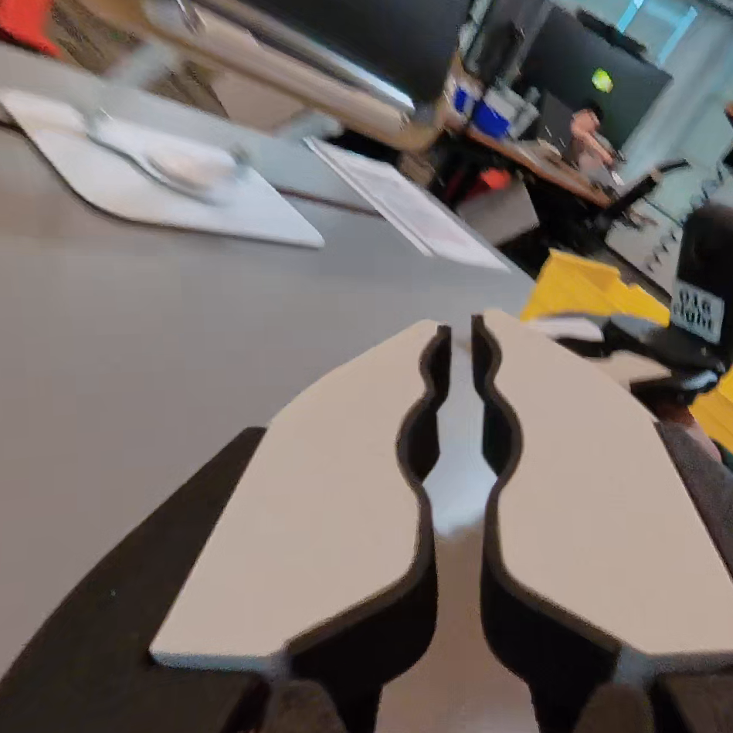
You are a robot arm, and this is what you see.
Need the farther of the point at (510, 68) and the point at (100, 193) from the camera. My answer is the point at (510, 68).
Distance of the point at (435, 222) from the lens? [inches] The depth is 35.9 in.
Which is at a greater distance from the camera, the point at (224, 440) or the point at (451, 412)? The point at (451, 412) is further away.
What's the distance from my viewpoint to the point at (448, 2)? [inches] Roughly 20.8 in from the viewpoint.
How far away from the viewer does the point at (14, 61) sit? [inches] Estimated at 23.4 in.
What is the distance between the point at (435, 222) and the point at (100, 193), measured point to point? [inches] Looks like 21.1 in.
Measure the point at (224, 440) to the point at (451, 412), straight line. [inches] Around 7.7 in.
